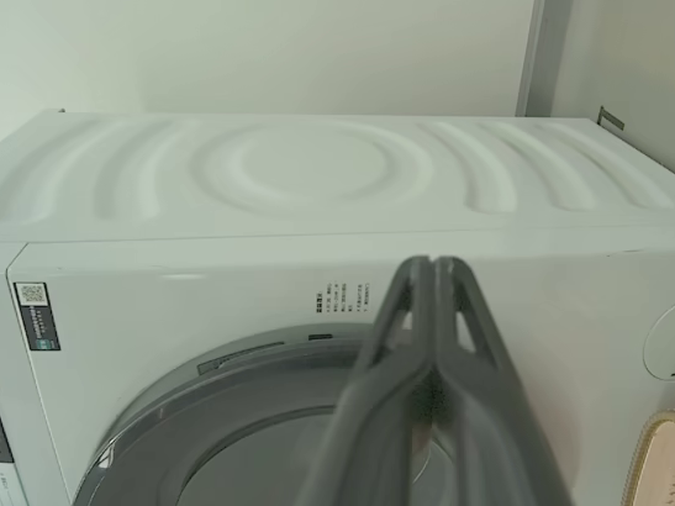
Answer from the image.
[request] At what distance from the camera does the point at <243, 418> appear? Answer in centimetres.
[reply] roughly 54.0cm
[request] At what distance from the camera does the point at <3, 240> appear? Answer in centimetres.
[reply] roughly 53.3cm
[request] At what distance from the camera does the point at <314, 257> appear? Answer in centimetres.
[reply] roughly 50.2cm
